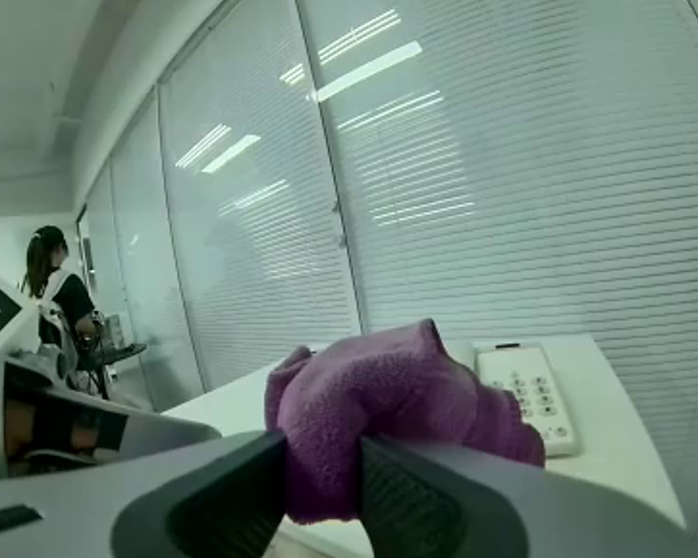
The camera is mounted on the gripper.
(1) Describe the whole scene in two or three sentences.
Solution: A gripper's dark fingers are in the foreground with a crumpled purple cloth, over a white table that also holds a pale remote-like device with buttons. Behind the table is a wall of glass panels with horizontal blinds, reflecting the ceiling lights. At the left, a person with long dark hair is facing away in the background.
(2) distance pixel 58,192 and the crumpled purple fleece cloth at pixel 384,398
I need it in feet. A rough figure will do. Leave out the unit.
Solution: 17
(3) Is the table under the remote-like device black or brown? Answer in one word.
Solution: White
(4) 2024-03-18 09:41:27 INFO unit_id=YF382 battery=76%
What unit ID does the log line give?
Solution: The unit ID is YF382.
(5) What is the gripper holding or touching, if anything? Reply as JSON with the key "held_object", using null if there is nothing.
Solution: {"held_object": "purple cloth"}
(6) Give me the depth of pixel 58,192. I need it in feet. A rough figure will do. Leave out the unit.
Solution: 10
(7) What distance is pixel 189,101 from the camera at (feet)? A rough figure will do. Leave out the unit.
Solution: 4
